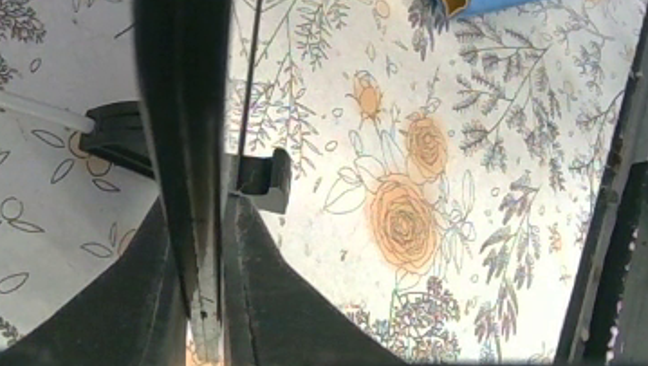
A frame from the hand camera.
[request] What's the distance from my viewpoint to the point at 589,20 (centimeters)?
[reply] 48.9 cm
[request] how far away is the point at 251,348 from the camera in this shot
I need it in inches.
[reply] 3.1 in
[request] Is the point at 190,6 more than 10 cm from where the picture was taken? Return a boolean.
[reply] false
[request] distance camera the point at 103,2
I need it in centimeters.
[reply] 25.0 cm
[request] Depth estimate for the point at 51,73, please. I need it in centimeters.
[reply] 23.1 cm
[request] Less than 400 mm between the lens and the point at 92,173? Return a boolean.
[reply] true
